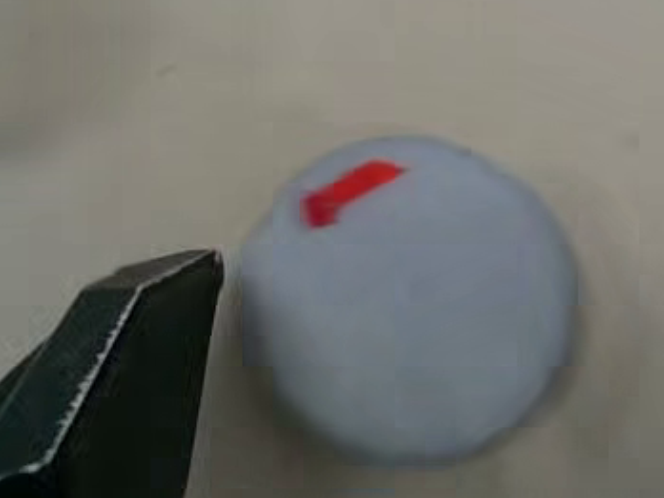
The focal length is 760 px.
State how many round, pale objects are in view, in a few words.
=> Just one
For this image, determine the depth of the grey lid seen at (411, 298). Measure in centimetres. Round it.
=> around 9 centimeters
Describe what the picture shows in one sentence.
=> A round, pale grey object with a small red mark near its upper edge sits on a beige surface, with a dark gripper finger at the lower left.
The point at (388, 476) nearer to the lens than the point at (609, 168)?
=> yes
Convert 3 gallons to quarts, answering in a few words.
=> 12 quarts
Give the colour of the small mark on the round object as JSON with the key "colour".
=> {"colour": "red"}
